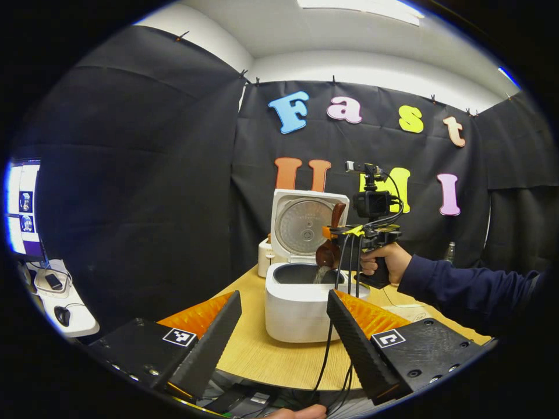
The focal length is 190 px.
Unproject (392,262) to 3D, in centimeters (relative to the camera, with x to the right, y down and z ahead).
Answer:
(19.0, 10.2, 26.2)

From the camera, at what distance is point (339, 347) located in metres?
0.31

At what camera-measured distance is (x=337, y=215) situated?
1.192ft

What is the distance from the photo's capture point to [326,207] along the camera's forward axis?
0.53m

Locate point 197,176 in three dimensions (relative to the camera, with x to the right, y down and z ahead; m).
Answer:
(-0.414, -0.191, 0.859)

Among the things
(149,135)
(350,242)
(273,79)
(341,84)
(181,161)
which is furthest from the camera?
(273,79)

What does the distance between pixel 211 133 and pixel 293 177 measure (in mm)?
548

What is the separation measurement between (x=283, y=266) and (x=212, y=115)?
0.94m

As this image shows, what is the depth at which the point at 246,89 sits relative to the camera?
1.07 meters

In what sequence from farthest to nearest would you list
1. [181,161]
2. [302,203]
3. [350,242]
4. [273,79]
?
[273,79]
[181,161]
[302,203]
[350,242]

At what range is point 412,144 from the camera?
2.861 feet

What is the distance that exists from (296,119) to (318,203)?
2.634 ft

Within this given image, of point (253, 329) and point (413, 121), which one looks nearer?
point (253, 329)

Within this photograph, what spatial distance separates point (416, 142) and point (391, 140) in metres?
0.18

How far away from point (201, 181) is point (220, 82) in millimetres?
727

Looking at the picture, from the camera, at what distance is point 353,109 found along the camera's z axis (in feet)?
3.13

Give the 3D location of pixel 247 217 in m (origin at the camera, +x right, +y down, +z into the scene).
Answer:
(-0.185, 0.051, 1.067)

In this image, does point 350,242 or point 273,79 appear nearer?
point 350,242

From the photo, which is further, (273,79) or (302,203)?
(273,79)

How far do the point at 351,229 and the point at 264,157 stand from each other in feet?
2.90

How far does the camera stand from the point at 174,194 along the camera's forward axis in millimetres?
760

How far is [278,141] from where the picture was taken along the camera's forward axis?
1057 mm

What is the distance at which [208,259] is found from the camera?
93.6 centimetres
